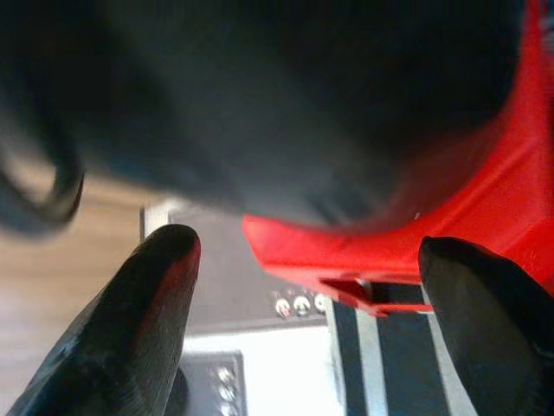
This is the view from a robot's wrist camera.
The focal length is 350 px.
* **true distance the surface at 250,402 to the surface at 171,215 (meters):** 0.551
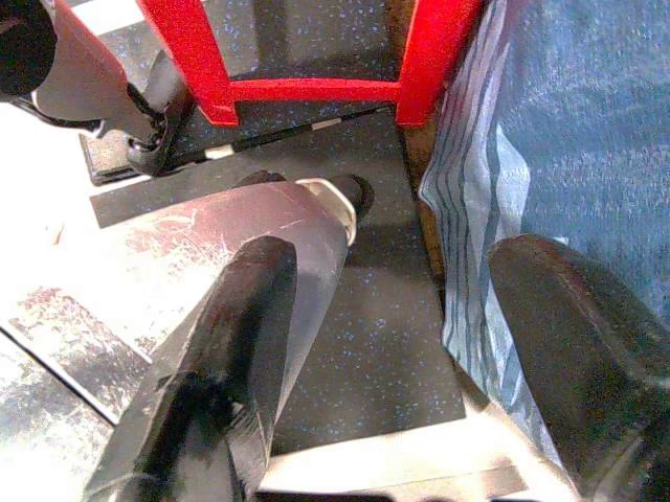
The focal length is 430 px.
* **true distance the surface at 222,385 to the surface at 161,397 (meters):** 0.009
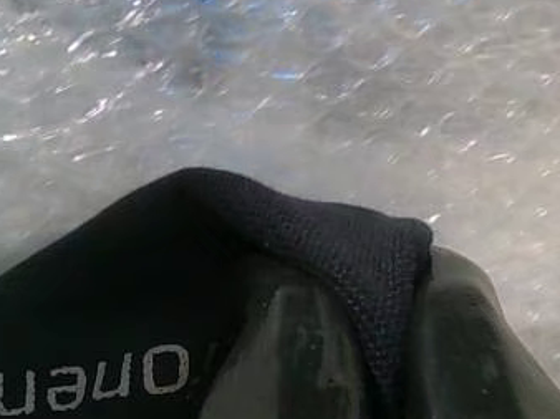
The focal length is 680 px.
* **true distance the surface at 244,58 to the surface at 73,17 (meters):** 0.029
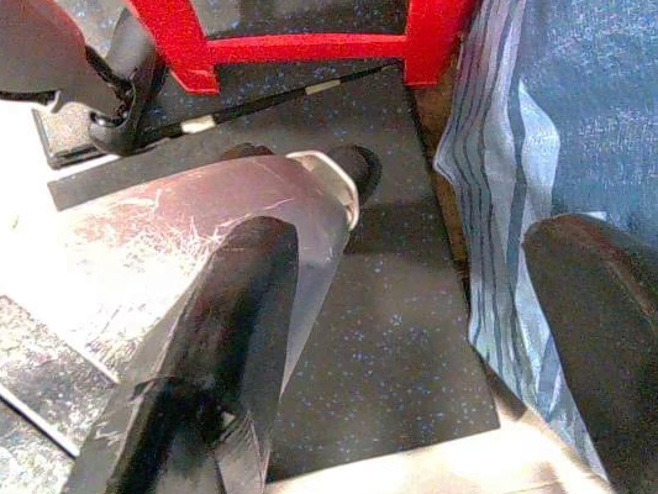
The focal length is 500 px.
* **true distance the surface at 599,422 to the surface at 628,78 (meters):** 0.178
